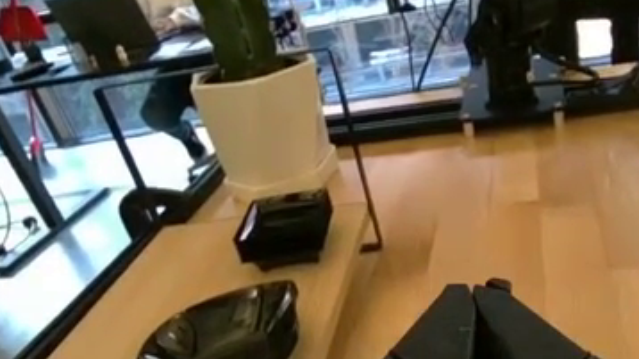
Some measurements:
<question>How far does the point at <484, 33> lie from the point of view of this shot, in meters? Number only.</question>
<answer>0.68</answer>
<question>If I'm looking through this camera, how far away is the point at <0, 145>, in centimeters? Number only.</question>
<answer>296</answer>
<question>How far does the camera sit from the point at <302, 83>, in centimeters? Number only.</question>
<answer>63</answer>
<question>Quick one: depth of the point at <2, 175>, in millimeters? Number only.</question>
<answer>3450</answer>
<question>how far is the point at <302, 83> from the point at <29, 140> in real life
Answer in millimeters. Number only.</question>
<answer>3619</answer>
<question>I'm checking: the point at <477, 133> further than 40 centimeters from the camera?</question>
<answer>Yes</answer>
